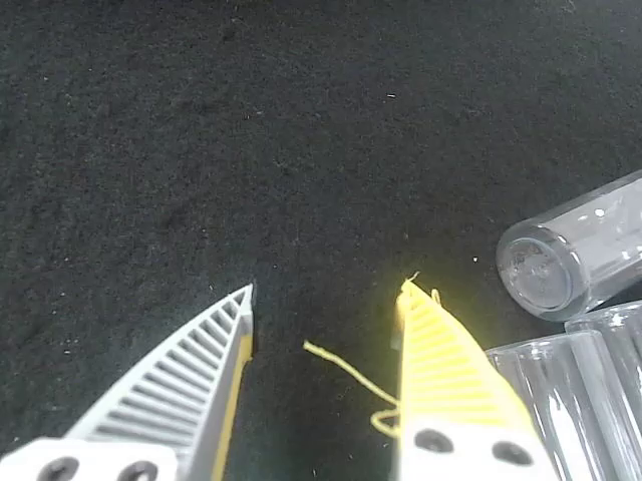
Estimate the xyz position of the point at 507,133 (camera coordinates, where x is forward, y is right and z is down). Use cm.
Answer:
(23.8, 10.3, -5.3)

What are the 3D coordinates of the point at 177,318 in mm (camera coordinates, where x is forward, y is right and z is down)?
(167, -49, 31)

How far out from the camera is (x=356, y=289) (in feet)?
0.611

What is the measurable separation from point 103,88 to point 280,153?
8.3 cm

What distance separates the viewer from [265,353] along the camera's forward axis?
0.169 metres

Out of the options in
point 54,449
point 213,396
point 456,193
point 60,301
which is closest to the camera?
point 54,449

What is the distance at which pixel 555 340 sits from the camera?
0.166m

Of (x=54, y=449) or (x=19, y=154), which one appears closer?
(x=54, y=449)

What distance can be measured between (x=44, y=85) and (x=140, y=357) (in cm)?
12.7

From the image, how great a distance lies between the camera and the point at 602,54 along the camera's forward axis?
0.280m

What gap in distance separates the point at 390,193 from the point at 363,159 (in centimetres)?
2.1

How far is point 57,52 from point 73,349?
5.31 inches

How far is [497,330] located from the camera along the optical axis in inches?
7.46

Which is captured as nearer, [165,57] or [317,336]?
[317,336]

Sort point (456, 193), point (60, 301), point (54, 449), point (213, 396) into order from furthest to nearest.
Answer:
point (456, 193)
point (60, 301)
point (213, 396)
point (54, 449)

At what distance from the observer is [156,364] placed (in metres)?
0.102

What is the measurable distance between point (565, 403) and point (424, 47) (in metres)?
0.190

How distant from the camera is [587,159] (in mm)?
240

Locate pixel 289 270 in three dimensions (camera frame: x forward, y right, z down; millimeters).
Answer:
(185, -8, 14)

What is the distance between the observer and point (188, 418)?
0.290 ft

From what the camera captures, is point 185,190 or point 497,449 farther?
point 185,190

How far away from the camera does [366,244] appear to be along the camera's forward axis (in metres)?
0.196

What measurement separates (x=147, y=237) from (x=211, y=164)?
42 millimetres
